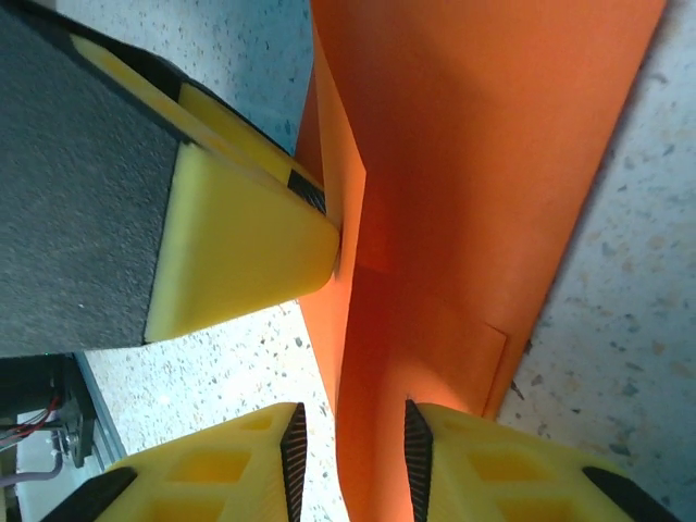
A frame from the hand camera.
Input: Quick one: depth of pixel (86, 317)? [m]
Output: 0.072m
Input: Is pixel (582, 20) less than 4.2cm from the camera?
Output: No
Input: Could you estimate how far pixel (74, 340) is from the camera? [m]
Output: 0.073m
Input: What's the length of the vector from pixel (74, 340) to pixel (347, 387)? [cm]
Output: 7.1cm
